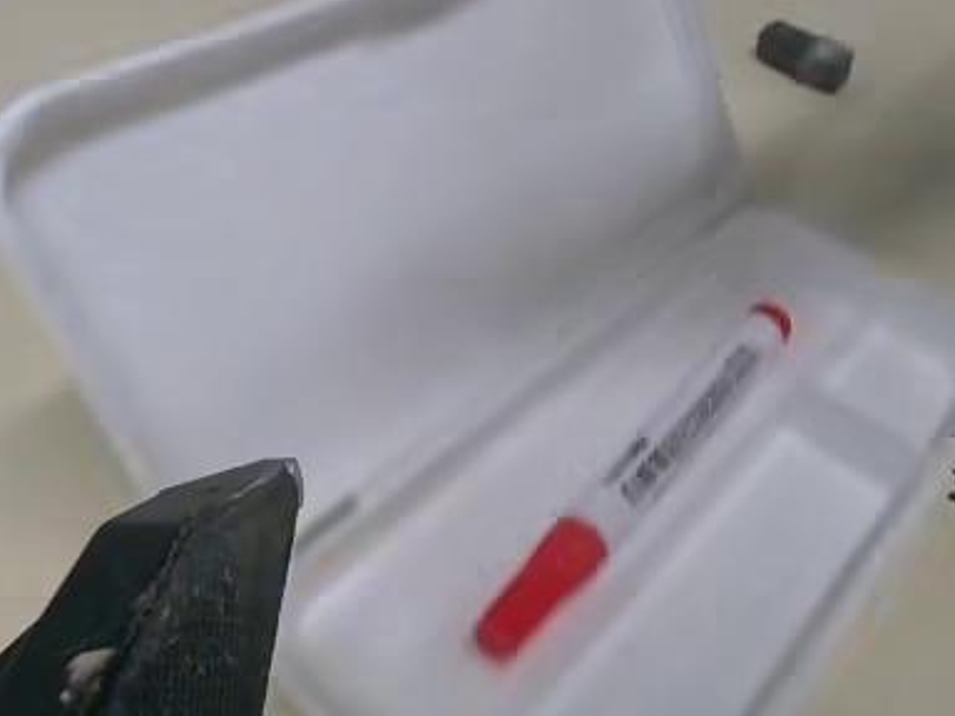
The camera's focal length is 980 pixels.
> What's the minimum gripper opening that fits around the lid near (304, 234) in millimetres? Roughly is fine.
92
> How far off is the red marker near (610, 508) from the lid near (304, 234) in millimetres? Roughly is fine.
83
